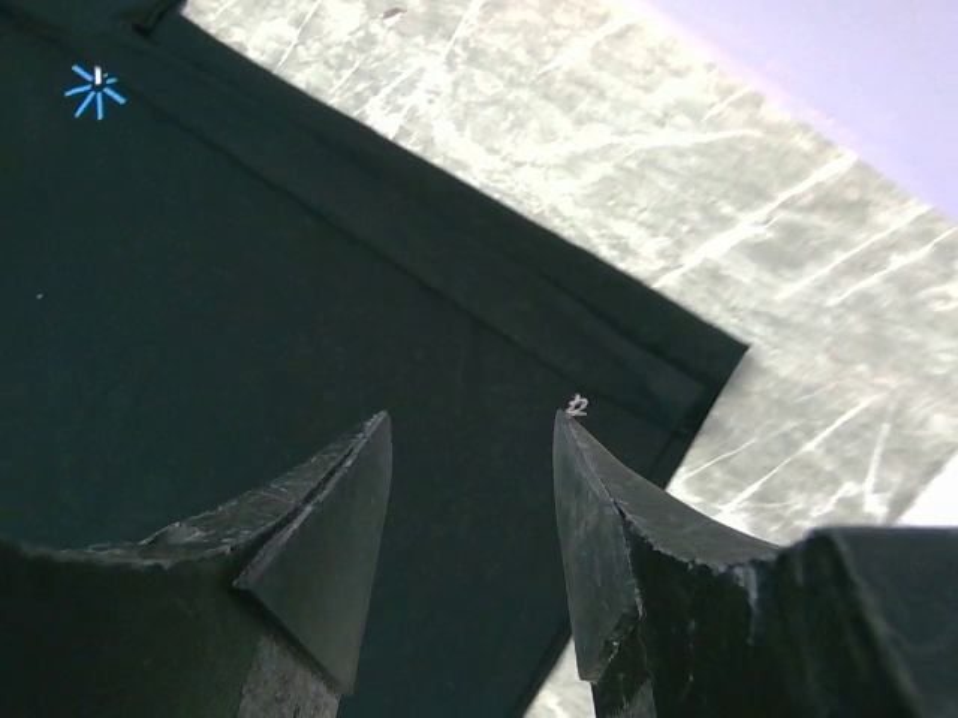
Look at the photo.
1. Please report the distance between the lens and the black cloth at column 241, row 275. (Unit: metres)
about 0.366 m
2. How far left/right must the TCP travel to sit in line with the black cloth? (Unit: metres)
left: 0.152 m
